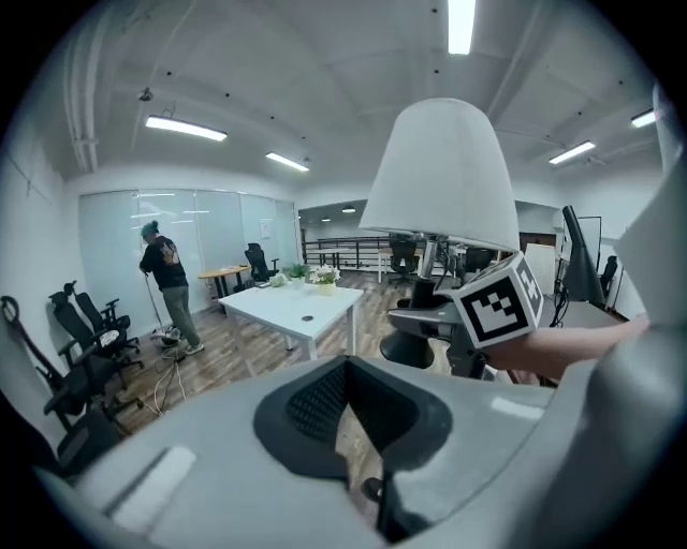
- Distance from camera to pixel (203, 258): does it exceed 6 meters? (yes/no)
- no
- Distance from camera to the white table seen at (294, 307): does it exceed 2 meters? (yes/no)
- no
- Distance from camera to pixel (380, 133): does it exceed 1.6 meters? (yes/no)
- yes
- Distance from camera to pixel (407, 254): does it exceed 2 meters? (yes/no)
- yes
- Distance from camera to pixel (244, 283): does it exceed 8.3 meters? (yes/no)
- no
